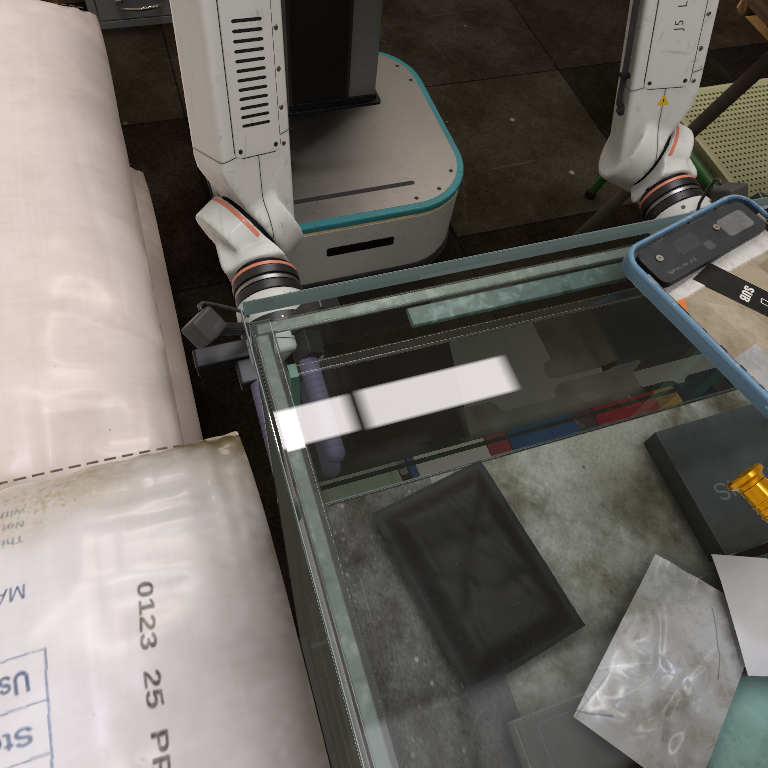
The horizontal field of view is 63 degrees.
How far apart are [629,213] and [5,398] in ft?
4.950

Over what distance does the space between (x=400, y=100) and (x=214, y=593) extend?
1.243 m

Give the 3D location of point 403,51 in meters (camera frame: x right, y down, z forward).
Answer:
(0.058, -0.982, 1.857)

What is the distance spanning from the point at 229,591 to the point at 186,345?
102.3 cm

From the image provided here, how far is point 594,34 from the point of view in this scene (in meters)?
1.995

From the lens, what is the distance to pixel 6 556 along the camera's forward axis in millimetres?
330

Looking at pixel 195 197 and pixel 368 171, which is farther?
pixel 195 197

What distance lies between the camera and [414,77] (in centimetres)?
139.1

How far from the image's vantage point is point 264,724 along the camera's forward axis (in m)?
0.323

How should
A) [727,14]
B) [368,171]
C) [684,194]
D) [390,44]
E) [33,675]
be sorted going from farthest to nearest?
[727,14]
[390,44]
[368,171]
[684,194]
[33,675]

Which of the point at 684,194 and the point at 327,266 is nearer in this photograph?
the point at 684,194

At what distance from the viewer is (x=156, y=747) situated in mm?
296

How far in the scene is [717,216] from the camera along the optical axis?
25.5cm

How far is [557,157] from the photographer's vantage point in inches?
66.70

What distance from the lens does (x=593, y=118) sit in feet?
5.871

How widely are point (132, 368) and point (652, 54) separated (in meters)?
0.599

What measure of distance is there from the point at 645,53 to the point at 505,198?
98.1cm

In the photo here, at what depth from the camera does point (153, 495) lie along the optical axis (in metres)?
0.371

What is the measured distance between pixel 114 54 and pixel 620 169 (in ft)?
5.194

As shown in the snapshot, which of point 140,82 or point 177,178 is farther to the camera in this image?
point 140,82

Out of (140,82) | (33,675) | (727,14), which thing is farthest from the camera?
(727,14)

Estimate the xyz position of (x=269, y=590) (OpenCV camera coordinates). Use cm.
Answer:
(-6.8, 12.3, 37.4)

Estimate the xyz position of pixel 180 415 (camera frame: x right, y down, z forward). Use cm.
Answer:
(-29.4, 4.6, 91.0)
